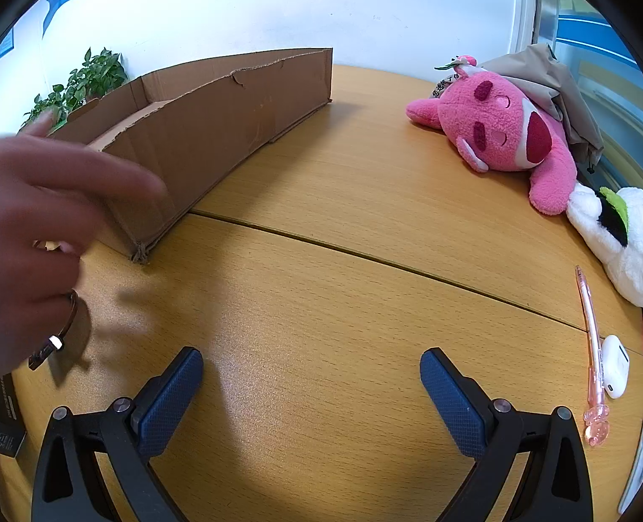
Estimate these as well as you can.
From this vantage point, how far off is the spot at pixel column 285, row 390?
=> 10.2 cm
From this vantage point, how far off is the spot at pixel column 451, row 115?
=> 21.8 cm
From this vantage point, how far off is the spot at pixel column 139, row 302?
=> 12.6 cm
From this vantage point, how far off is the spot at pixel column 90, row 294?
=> 12.6 cm
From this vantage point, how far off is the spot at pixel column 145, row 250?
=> 14.1 cm
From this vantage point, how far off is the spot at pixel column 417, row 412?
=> 9.5 cm
